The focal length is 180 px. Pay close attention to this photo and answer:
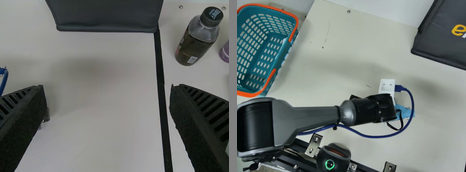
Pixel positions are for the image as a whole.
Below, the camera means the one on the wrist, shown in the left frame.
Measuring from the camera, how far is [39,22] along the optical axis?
1.826 ft

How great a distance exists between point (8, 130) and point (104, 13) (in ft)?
1.491

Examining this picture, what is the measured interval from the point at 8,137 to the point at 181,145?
404mm

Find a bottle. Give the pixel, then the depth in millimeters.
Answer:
(197, 39), 383 millimeters

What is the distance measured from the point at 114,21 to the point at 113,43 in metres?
0.062

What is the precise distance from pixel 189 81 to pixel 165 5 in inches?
10.93

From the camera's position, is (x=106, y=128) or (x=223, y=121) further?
(x=106, y=128)

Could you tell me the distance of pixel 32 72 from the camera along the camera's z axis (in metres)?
0.491

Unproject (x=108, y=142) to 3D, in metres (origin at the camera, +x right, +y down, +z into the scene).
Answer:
(-0.014, 0.127, 0.417)

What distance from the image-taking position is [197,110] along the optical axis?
0.086 meters

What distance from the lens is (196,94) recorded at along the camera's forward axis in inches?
3.80

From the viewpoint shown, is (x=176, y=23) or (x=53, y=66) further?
(x=176, y=23)

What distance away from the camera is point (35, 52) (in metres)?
0.514

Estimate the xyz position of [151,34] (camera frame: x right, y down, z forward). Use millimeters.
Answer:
(110, -156, 531)

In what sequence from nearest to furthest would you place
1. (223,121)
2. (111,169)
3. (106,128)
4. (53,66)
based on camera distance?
1. (223,121)
2. (111,169)
3. (106,128)
4. (53,66)

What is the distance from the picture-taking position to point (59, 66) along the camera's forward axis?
1.624ft

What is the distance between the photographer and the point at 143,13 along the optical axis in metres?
0.472

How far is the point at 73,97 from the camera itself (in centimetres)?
46.0
